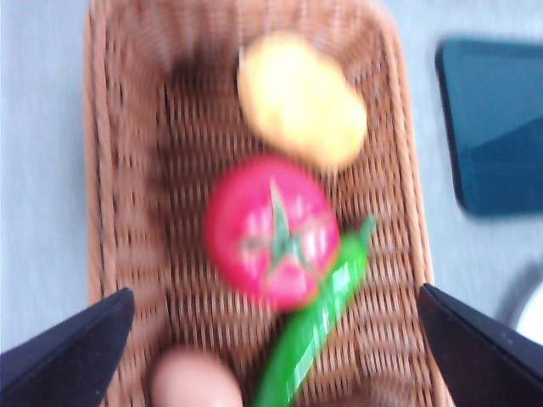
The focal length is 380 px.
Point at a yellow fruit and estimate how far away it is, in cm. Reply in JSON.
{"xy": [300, 98], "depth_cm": 23.8}
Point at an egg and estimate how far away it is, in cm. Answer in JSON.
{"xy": [195, 381], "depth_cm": 21.8}
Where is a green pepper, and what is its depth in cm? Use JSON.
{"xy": [318, 327], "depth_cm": 24.9}
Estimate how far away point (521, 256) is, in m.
0.334
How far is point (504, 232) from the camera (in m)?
0.334
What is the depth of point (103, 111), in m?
0.216
